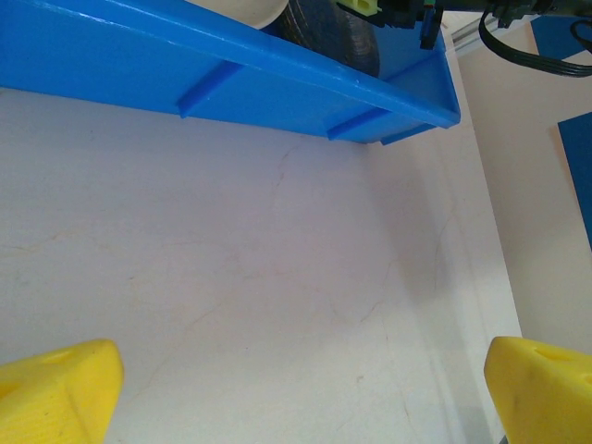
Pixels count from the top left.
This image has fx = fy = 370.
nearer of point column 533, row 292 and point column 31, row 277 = point column 31, row 277
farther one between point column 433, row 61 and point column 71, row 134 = point column 433, row 61
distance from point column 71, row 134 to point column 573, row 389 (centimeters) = 22
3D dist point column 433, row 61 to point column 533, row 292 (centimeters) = 55
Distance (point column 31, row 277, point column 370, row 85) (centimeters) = 21
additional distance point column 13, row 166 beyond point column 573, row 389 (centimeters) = 10
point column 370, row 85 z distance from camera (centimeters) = 23
